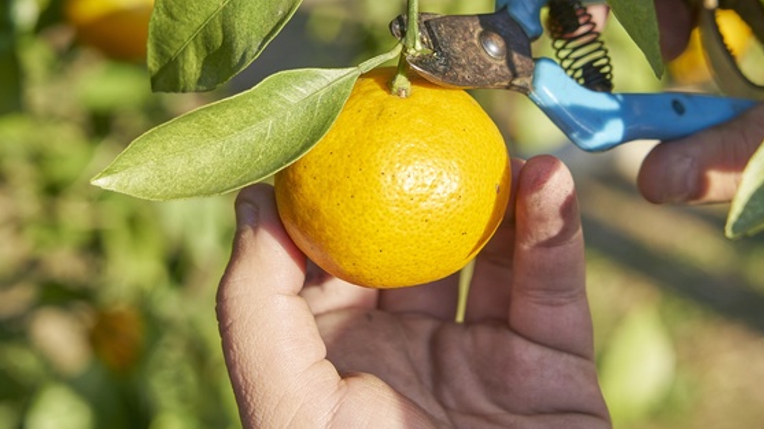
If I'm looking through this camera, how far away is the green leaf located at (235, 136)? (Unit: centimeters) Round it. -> 37 cm
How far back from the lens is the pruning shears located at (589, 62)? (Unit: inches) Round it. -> 19 in
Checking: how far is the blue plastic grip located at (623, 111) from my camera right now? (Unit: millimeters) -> 465 mm
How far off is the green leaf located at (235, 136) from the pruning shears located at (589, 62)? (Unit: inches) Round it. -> 6 in
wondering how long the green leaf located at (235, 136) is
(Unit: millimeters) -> 81 mm
